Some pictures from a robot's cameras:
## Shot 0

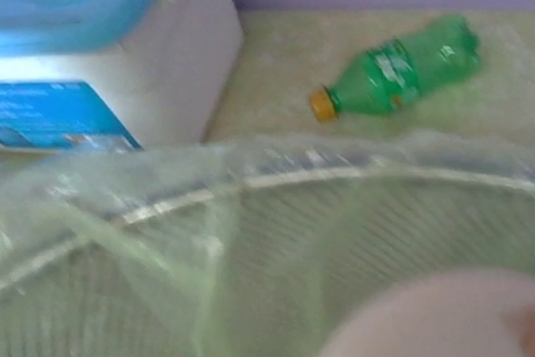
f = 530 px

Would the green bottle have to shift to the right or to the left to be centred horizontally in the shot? left
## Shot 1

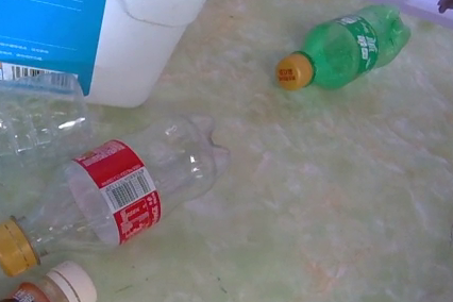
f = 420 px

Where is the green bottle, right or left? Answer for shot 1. right
